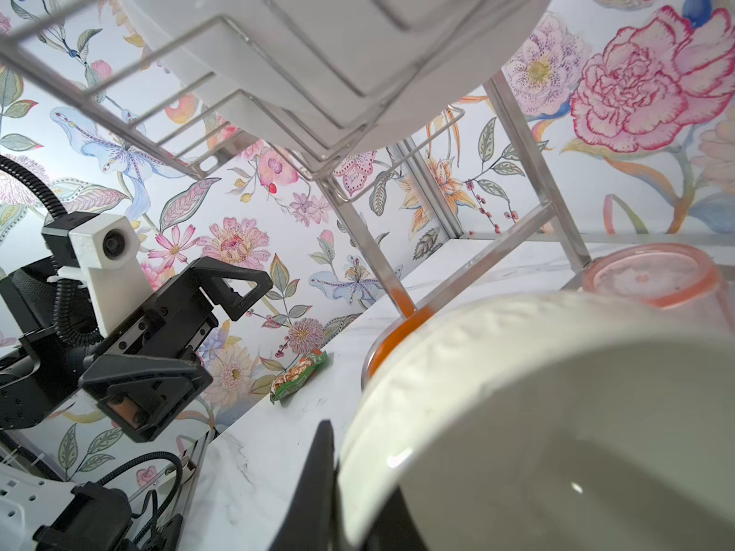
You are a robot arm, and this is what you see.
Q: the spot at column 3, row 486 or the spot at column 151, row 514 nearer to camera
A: the spot at column 3, row 486
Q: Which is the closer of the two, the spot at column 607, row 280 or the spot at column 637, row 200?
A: the spot at column 607, row 280
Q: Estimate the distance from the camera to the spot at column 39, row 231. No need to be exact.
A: roughly 554 millimeters
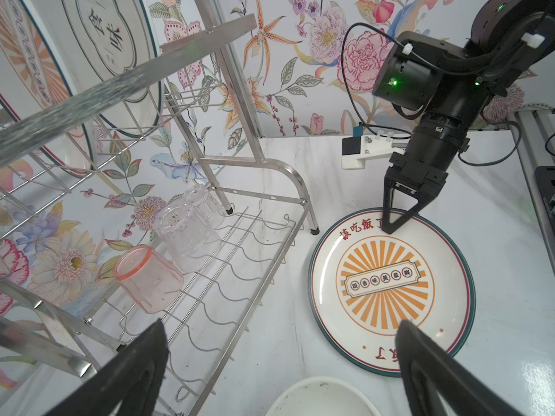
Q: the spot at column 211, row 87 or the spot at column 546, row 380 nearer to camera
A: the spot at column 546, row 380
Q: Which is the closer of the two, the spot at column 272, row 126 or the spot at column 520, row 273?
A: the spot at column 520, row 273
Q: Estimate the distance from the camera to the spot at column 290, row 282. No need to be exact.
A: roughly 394 millimeters
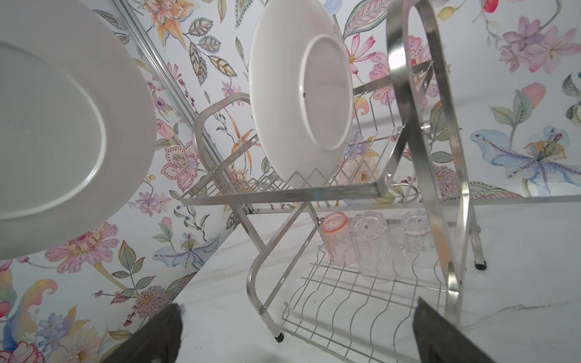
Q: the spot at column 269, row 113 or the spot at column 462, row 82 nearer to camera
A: the spot at column 269, row 113
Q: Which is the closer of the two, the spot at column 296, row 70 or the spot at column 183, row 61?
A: the spot at column 296, row 70
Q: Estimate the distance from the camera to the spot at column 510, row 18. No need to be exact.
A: roughly 375 millimeters
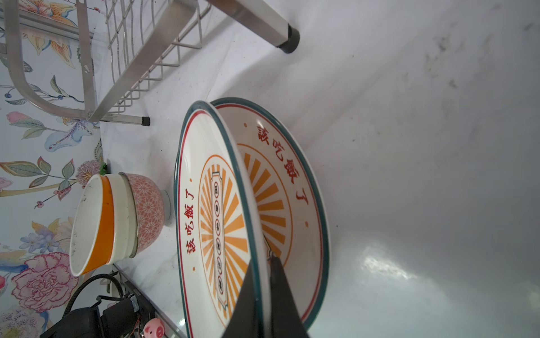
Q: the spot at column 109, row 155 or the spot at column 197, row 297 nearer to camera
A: the spot at column 197, row 297
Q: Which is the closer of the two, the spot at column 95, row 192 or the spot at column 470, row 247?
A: the spot at column 470, row 247
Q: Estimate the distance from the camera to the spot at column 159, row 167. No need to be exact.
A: roughly 326 millimeters
